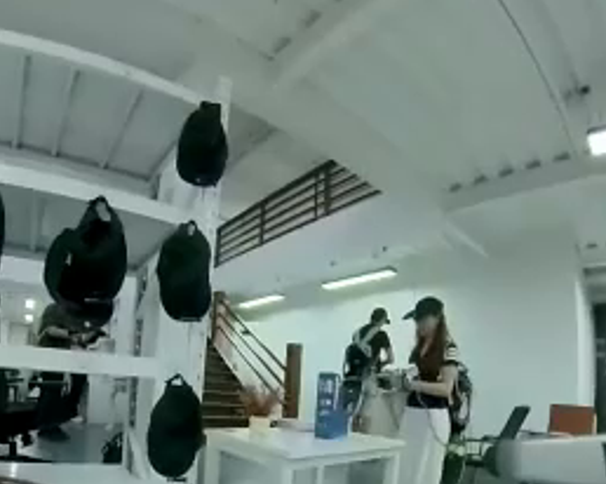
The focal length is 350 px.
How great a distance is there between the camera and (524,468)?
0.157m

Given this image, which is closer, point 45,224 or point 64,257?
point 64,257

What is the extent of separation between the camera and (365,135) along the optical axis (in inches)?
113.11

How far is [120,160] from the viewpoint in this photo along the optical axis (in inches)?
56.79

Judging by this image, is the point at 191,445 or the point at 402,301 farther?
the point at 402,301

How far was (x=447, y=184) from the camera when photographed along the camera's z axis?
136.61 inches

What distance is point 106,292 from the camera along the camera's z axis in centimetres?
74.8

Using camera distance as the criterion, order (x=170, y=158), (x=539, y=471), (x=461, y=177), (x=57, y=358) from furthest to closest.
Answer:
(x=461, y=177) → (x=170, y=158) → (x=57, y=358) → (x=539, y=471)

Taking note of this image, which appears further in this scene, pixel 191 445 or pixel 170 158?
pixel 170 158

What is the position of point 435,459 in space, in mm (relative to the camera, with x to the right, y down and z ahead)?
(908, 1307, 1935)

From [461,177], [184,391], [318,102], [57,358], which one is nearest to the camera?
[57,358]

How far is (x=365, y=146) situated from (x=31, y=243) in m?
2.391

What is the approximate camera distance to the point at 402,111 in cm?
268.5

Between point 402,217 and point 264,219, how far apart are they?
2.268 m

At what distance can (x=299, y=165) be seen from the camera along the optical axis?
5.035 metres

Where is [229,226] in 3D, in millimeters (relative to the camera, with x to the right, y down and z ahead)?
(-1278, -298, 6355)

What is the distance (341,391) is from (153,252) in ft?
3.420

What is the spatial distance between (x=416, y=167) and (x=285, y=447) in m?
2.774

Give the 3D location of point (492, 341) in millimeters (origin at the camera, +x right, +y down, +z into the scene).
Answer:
(2193, 1000, 3823)

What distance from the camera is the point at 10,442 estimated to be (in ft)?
4.517

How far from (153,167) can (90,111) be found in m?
0.391

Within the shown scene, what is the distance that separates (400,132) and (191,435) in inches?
107.56

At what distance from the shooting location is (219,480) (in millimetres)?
1333
